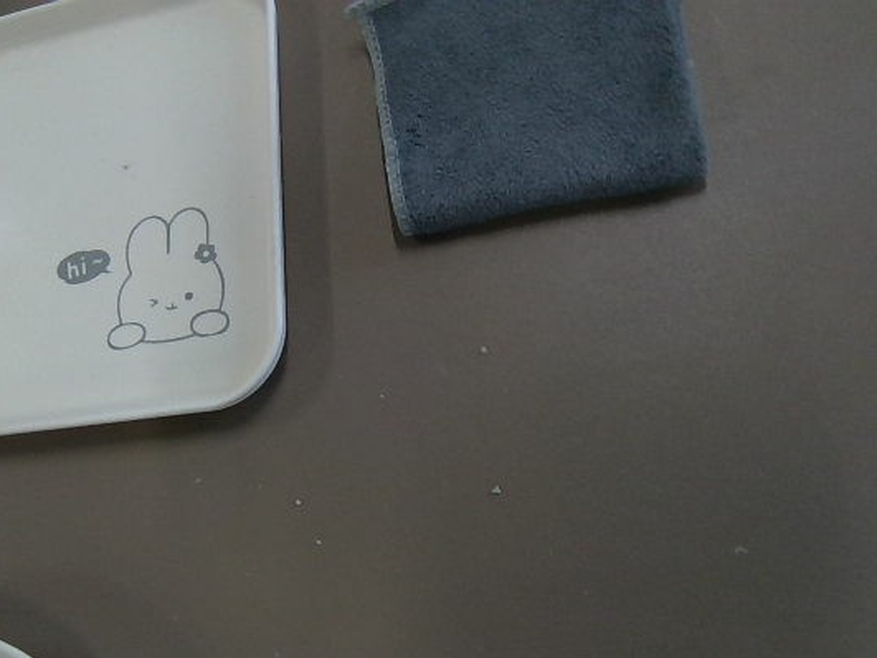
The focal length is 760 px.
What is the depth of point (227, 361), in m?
0.33
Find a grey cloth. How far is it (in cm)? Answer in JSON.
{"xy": [519, 106], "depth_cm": 31.1}
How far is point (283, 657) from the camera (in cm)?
29.7
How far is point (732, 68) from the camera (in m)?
0.30
